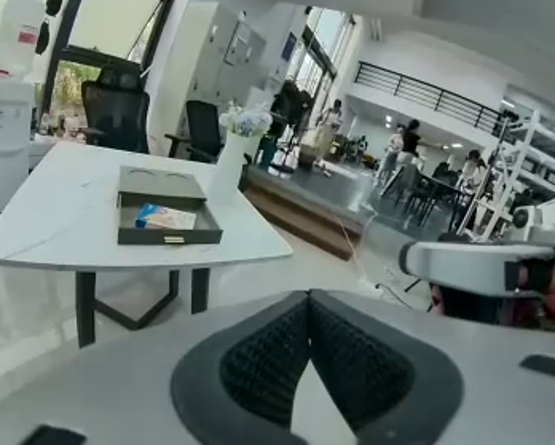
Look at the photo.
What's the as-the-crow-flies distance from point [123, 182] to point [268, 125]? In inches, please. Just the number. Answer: 18.0
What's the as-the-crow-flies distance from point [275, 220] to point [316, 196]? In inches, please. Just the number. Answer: 24.4
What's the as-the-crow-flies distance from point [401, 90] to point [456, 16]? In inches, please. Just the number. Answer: 87.5
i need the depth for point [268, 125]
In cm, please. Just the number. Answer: 71.5
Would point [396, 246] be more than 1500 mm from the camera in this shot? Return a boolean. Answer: true
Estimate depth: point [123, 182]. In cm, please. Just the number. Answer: 60.1
